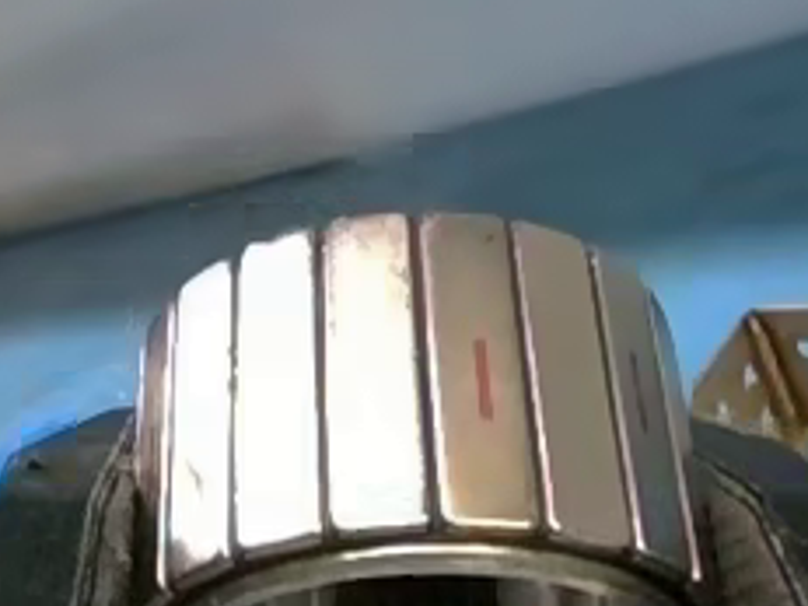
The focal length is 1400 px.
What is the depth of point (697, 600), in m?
0.077
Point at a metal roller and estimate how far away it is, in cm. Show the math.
Location: (417, 474)
Edges: (148, 499), (687, 485)
Apparent size = √((687 - 148)² + (499 - 485)²) = 539 px
True size ≈ 3.0 cm
Depth = focal length · true size / apparent size = 1400 · 3.0 / 539 = 7.8 cm
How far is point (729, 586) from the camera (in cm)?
8.0
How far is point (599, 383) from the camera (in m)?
0.078
